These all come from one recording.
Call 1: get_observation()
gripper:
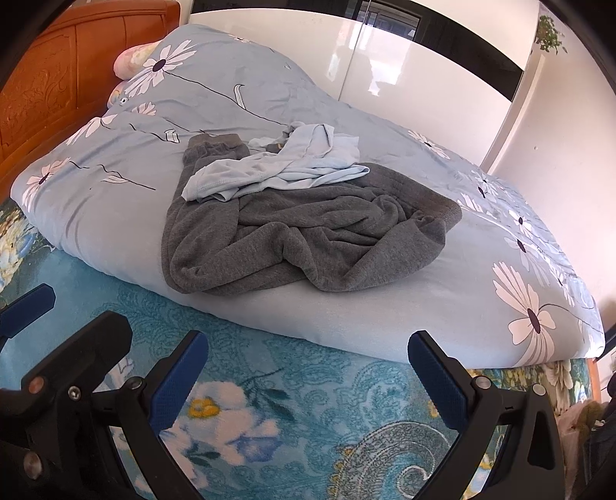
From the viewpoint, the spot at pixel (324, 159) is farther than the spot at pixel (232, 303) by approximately 106 mm.
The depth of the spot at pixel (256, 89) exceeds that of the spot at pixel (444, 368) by 470 mm.
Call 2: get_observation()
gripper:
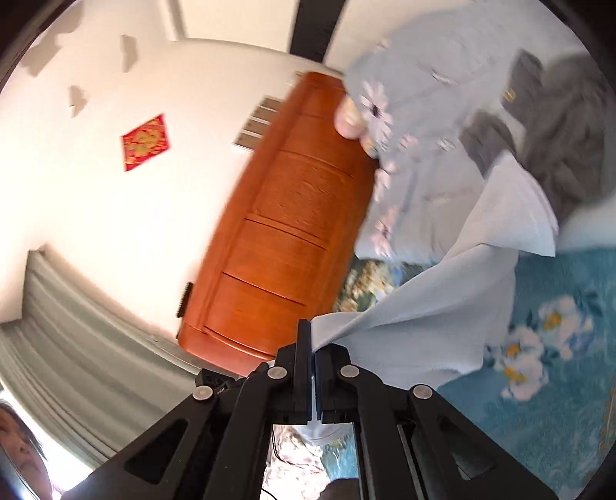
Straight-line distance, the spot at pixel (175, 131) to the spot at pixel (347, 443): 1642 mm.
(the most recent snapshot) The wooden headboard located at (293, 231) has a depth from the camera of 1000 mm.
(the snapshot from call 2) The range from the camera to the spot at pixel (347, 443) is 468 mm.
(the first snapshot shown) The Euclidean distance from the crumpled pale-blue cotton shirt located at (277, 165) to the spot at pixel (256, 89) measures 477 mm.
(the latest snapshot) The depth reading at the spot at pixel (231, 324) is 954 mm.
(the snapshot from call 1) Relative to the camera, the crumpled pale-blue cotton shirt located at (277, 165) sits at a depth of 284 mm.
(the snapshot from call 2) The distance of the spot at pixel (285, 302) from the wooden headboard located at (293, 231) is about 301 mm.
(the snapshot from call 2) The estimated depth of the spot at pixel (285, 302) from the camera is 978 mm.
